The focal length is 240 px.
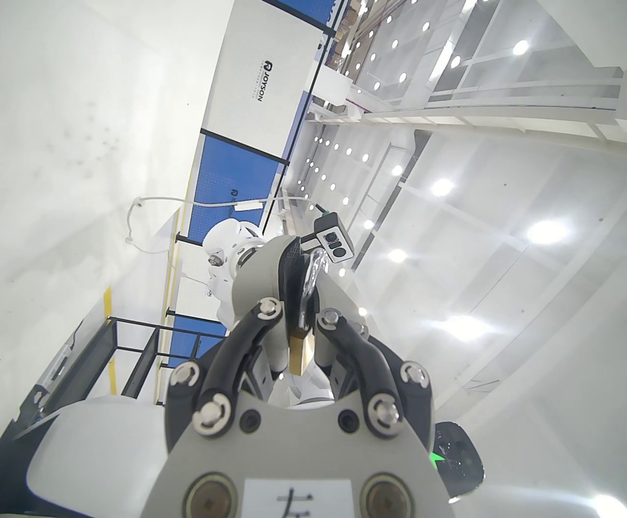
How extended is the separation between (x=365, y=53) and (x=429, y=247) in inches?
216.75

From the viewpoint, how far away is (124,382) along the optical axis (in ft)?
8.759

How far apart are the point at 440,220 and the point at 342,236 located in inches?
176.75

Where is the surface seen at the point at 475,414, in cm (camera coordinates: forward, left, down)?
(304.8, -235.8, 213.8)

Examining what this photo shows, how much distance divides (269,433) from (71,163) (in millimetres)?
277

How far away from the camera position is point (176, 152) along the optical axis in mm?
472

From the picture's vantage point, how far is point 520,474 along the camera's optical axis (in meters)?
2.416

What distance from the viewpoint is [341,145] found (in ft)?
21.976

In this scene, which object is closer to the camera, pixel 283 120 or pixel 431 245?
pixel 283 120

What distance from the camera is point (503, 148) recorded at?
3.391 metres

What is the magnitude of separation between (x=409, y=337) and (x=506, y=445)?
194.0cm

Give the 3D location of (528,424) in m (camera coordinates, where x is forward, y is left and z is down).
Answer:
(2.490, -2.641, 1.945)

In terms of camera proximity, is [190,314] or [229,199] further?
[190,314]

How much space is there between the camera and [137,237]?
41.8 centimetres

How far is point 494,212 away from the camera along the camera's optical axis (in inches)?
134.05

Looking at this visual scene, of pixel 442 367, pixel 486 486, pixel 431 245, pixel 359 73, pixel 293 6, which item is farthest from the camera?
pixel 359 73

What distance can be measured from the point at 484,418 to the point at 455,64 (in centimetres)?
566.7

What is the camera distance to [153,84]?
0.289 meters

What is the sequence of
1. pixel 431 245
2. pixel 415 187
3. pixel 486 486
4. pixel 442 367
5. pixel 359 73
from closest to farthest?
pixel 486 486
pixel 442 367
pixel 431 245
pixel 415 187
pixel 359 73

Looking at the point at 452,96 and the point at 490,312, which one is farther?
the point at 452,96

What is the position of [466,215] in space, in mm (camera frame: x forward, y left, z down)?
(3702, -2608, -707)

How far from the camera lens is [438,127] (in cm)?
426.2

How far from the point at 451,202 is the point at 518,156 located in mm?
1098
